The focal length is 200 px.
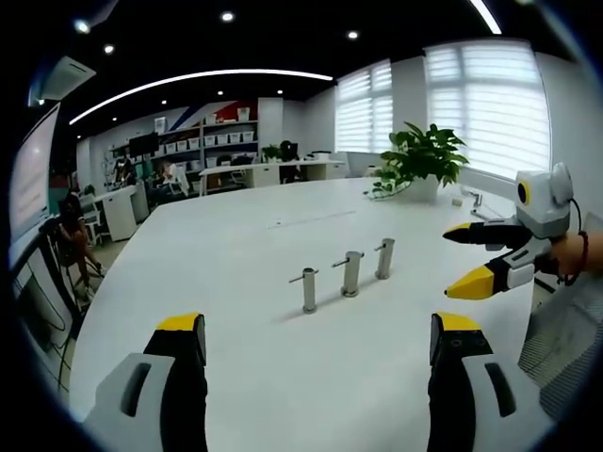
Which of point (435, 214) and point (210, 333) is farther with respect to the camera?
point (435, 214)

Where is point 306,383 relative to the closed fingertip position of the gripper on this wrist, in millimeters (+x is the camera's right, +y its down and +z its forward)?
(-10, 90, 33)

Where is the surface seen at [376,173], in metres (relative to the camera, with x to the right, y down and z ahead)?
(0.556, -0.489, 1.657)

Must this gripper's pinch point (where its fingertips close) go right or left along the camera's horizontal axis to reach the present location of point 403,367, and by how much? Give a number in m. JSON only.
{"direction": "right", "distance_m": 0.091}

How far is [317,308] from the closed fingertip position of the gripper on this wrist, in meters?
0.144

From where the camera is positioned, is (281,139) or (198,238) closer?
(198,238)

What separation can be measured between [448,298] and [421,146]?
0.719 meters

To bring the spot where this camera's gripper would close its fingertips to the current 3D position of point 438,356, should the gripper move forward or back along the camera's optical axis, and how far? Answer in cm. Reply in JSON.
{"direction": "back", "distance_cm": 5.7}

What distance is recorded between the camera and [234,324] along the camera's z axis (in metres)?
0.217

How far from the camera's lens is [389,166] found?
81.7 cm

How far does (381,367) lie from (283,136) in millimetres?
6008

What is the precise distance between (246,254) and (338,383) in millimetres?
300

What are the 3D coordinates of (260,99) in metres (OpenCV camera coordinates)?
(-1.499, -3.676, 4.642)

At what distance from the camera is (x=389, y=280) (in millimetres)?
303

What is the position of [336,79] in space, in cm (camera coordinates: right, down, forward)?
(57.0, -365.4, 385.0)

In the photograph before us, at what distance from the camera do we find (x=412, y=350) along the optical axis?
17.3 centimetres

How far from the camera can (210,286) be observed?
11.14 inches

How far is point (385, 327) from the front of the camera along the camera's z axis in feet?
0.698

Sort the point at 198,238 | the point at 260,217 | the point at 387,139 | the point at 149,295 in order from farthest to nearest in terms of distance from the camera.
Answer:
the point at 387,139, the point at 260,217, the point at 198,238, the point at 149,295

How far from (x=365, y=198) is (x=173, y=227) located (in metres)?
0.735

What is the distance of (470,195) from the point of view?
1040mm

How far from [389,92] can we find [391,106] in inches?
11.40

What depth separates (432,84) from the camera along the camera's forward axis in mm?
1858

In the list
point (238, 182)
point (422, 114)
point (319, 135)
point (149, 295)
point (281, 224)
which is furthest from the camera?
point (319, 135)

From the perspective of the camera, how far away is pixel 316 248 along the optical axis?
16.16 inches

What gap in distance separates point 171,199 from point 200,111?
270.2 cm

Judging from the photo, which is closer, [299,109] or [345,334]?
[345,334]
